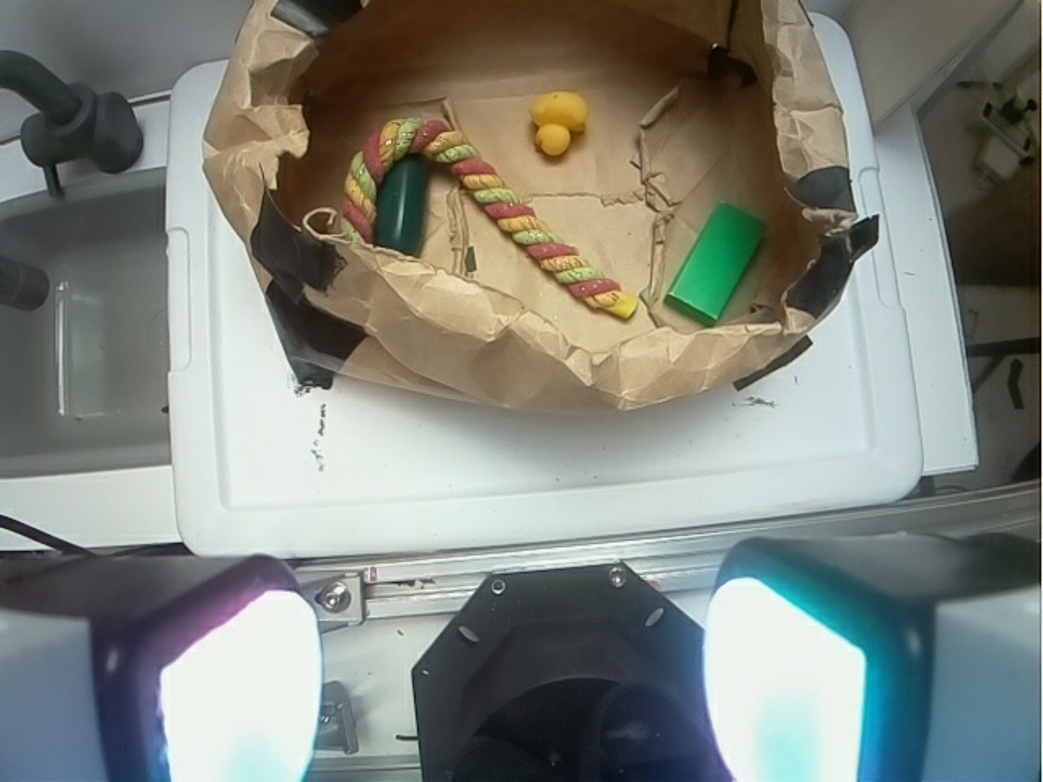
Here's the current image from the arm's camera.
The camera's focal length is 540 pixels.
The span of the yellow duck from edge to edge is 2.6 cm.
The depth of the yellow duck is 28.5 cm.
